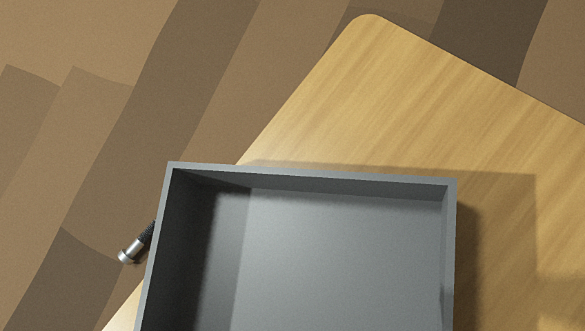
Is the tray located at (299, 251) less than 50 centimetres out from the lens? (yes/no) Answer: Yes
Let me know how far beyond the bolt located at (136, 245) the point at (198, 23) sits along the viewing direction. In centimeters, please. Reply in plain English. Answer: The front-to-back separation from the bolt located at (136, 245) back to the point at (198, 23) is 4.2 centimetres.
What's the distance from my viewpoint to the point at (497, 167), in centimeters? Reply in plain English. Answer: The depth of the point at (497, 167) is 21.3 centimetres.
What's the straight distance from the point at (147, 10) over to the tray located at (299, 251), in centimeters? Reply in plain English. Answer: The straight-line distance between the point at (147, 10) and the tray located at (299, 251) is 19.2 centimetres.
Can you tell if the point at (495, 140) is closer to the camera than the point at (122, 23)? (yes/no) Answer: Yes
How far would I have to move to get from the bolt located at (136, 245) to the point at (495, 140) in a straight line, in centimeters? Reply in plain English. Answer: The bolt located at (136, 245) and the point at (495, 140) are 19.3 centimetres apart.
